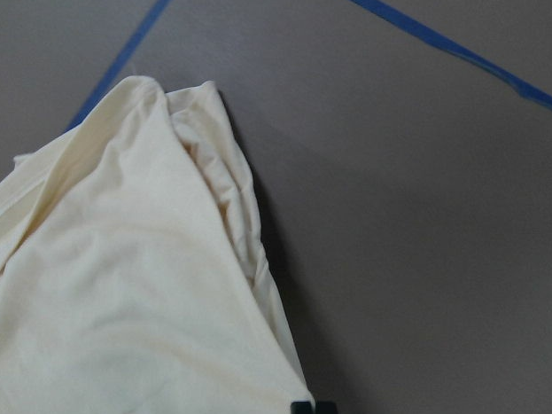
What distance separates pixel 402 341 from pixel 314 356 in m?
0.054

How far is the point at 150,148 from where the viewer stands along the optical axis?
268 millimetres

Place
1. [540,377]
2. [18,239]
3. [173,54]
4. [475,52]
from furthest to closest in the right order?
1. [173,54]
2. [18,239]
3. [475,52]
4. [540,377]

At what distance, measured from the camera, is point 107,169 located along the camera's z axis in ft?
0.893

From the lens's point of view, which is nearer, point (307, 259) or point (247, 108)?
point (307, 259)

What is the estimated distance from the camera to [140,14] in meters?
0.320

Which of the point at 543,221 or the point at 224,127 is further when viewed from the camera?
the point at 224,127

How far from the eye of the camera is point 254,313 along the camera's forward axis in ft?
0.676

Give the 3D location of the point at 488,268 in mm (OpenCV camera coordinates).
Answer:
(123, 35, 237)

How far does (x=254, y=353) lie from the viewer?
20.1cm

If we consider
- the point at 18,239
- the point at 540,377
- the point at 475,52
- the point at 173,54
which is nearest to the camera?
the point at 540,377

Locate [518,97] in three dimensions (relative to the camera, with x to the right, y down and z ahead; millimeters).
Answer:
(146, -66, 243)

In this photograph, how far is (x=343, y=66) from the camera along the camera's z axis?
274mm

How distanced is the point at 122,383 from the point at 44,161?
0.167m

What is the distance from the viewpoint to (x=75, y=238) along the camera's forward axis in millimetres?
262

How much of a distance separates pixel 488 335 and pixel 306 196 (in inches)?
5.29

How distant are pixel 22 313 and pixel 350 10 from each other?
293 millimetres

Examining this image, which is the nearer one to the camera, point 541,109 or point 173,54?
point 541,109

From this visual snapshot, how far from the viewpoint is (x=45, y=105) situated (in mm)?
332

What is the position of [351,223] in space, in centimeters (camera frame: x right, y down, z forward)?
(4.8, 1.1, 26.0)

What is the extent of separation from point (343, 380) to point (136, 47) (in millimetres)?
282

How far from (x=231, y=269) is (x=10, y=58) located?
28.9 cm

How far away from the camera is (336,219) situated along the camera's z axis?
0.861ft
